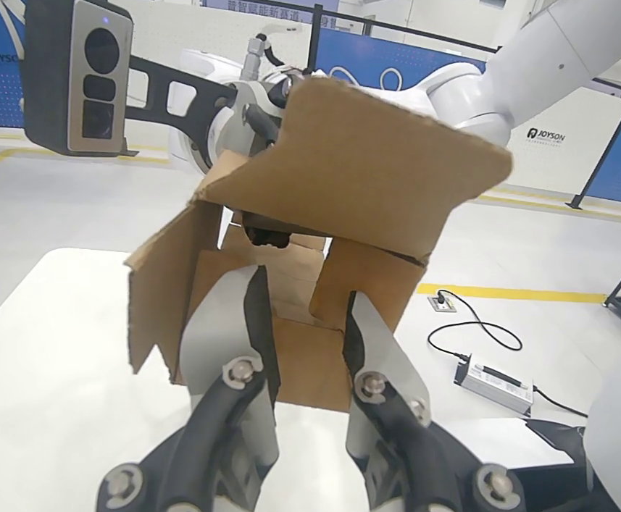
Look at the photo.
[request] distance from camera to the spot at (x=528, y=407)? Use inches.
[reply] Around 45.8 inches
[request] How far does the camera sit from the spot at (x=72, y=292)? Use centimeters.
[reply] Around 52.0 centimeters
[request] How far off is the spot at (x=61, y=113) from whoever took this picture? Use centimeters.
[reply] Around 14.9 centimeters
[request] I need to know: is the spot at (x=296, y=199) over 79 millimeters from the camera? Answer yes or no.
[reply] Yes
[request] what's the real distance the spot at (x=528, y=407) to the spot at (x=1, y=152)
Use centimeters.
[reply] Around 369.0 centimeters
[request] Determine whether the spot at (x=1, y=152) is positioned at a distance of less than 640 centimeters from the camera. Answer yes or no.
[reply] Yes
